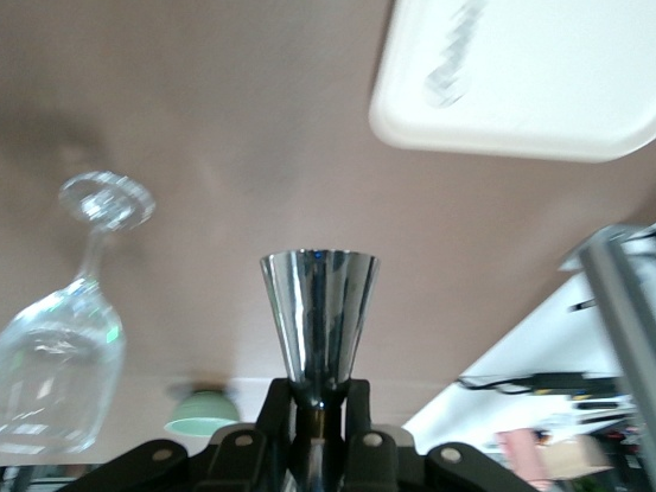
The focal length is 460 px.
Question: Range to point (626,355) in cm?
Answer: Around 40.0 cm.

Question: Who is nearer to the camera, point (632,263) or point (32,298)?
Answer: Point (632,263) is nearer the lens.

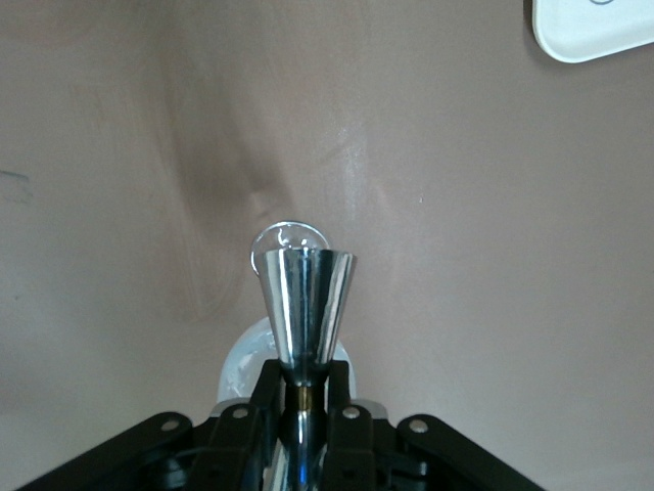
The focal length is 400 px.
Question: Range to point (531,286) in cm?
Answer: Around 38.7 cm.

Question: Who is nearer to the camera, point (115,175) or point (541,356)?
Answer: Point (115,175) is nearer the lens.

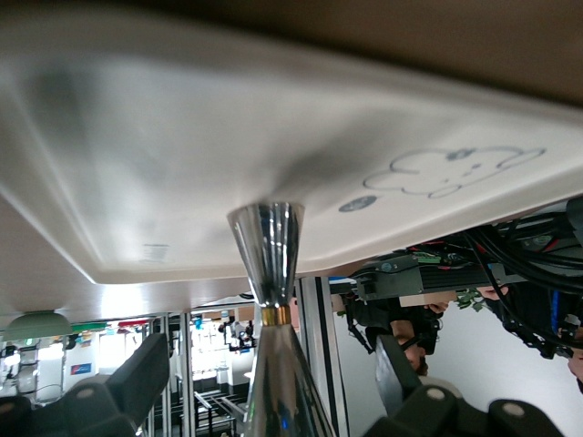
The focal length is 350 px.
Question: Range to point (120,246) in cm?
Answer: Around 22.1 cm.

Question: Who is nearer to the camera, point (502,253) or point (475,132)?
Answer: Point (475,132) is nearer the lens.

